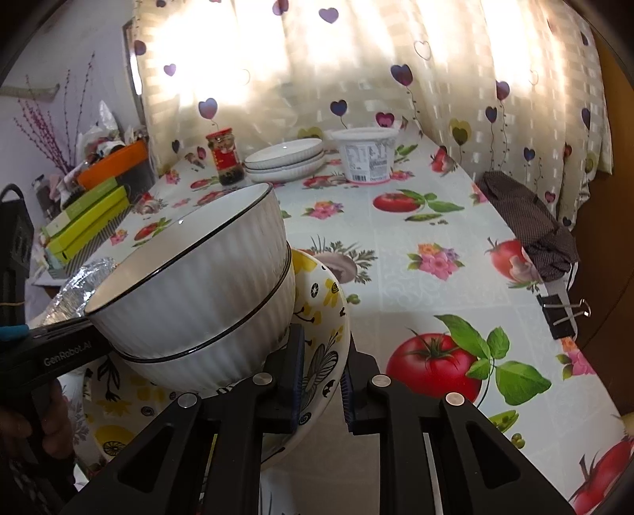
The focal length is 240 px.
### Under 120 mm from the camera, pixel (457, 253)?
no

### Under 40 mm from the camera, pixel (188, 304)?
no

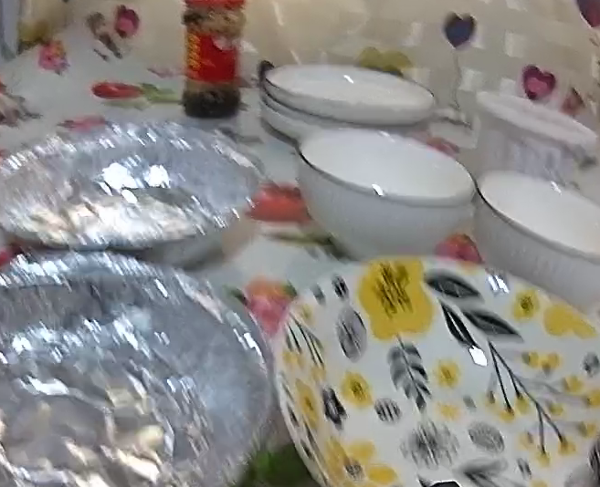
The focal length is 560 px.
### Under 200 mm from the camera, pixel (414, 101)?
no

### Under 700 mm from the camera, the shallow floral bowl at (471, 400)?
yes

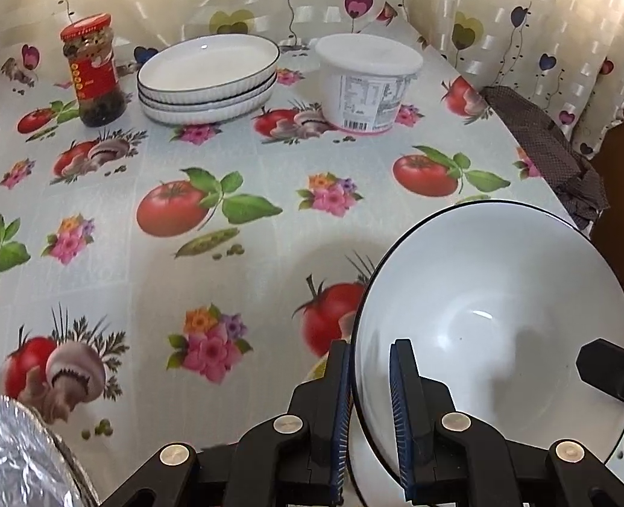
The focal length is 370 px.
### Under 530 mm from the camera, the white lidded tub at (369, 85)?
yes

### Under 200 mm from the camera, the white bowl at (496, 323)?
yes

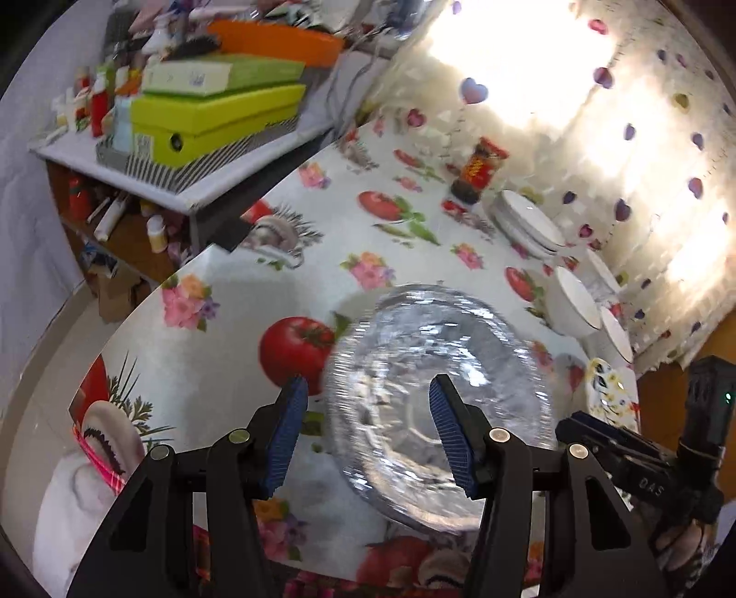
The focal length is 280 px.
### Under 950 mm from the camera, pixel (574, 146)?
yes

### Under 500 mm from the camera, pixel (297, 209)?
yes

